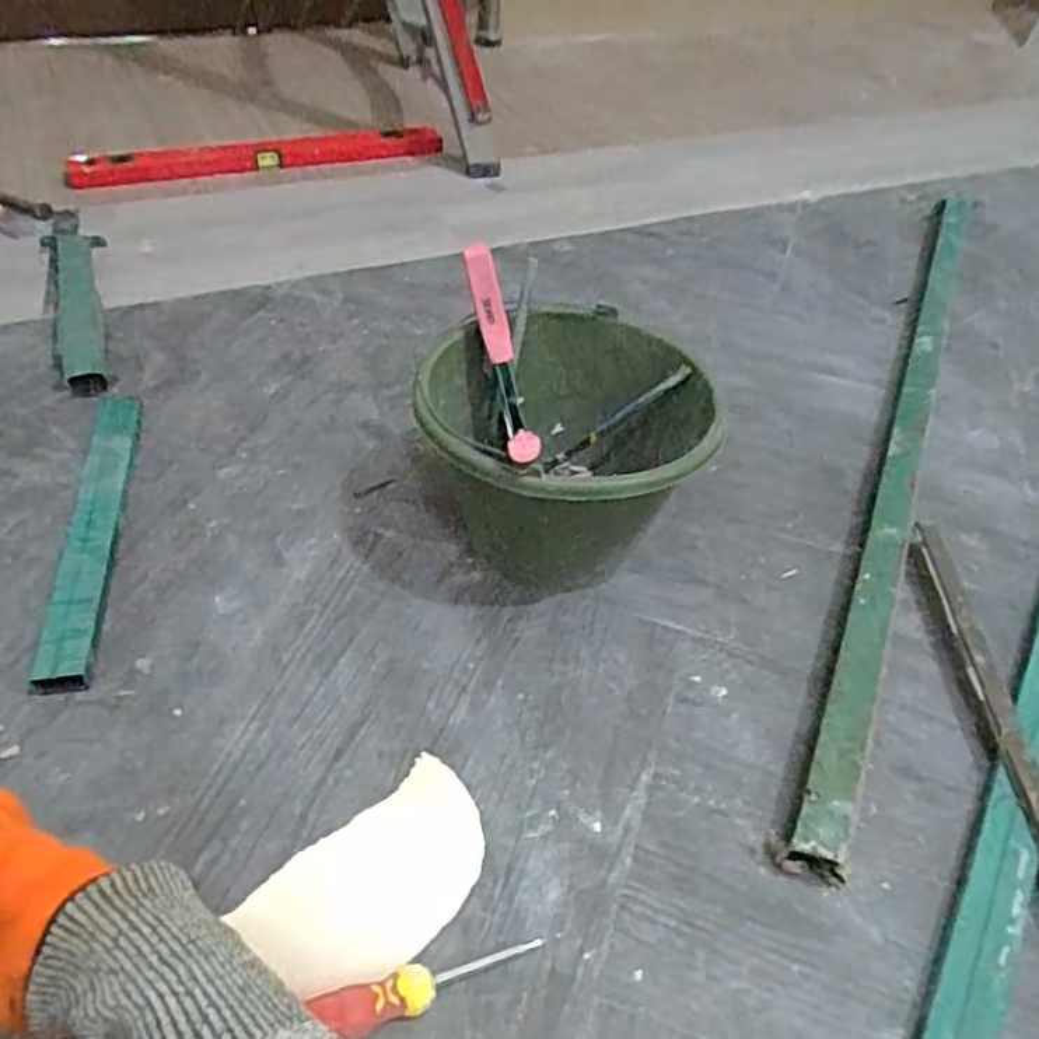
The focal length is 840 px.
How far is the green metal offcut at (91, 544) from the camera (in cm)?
76.2
